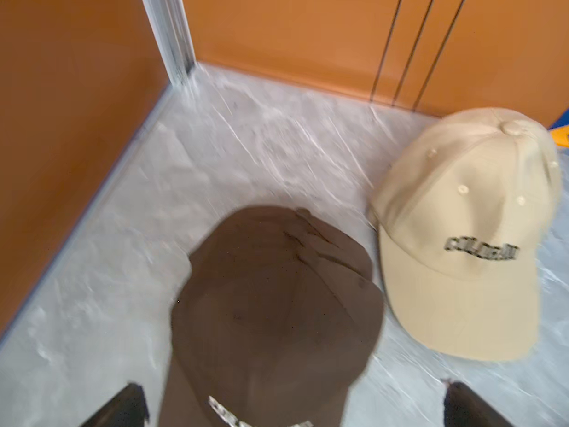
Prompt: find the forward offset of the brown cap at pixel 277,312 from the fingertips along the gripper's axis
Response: 10.1 centimeters forward.

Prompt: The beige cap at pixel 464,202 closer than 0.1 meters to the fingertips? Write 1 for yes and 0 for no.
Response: 0

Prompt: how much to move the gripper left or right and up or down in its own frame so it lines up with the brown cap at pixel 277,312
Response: Aligning the claw with the brown cap at pixel 277,312 in the gripper's frame takes 1.4 centimeters left and 5.7 centimeters down.

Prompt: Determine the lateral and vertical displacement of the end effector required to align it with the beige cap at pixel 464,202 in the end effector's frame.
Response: Move the gripper 16.3 centimeters right and 3.0 centimeters down.

